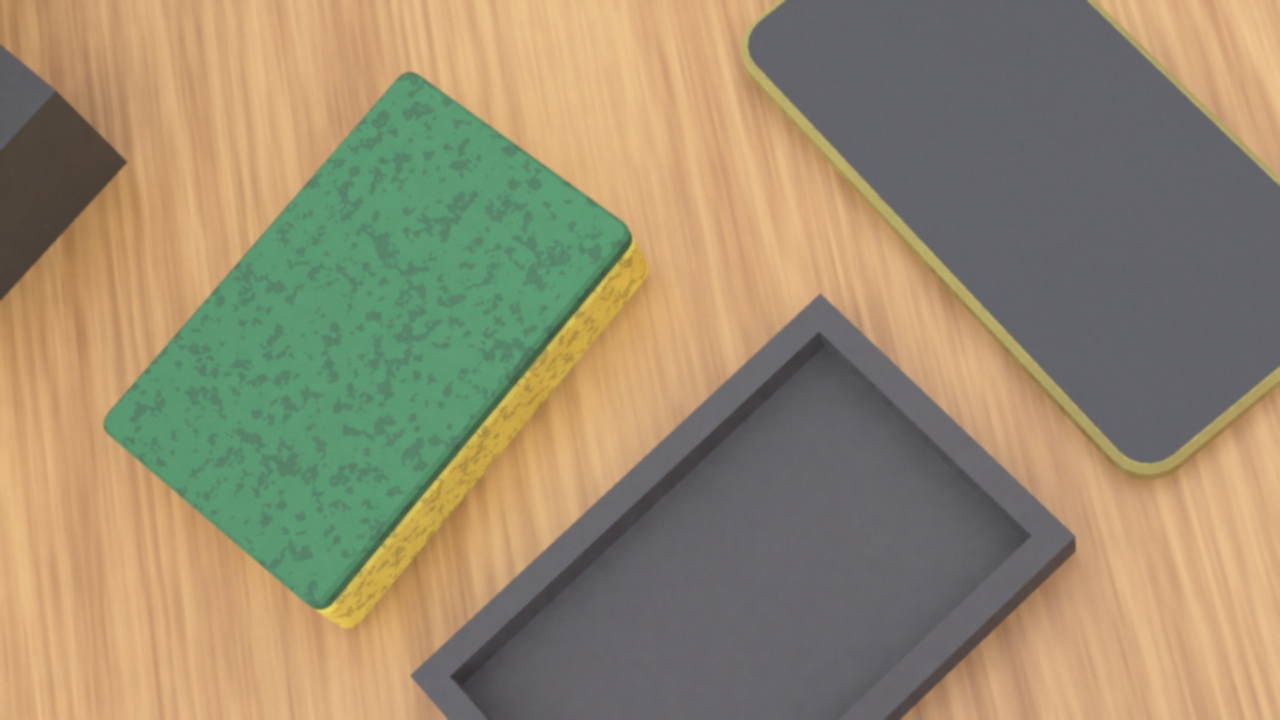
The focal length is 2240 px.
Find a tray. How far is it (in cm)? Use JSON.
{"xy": [767, 559], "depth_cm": 50.6}
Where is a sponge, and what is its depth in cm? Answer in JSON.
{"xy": [378, 347], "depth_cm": 51.6}
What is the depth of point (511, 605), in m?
0.503
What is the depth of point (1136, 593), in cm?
49.1
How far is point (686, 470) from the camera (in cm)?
51.4
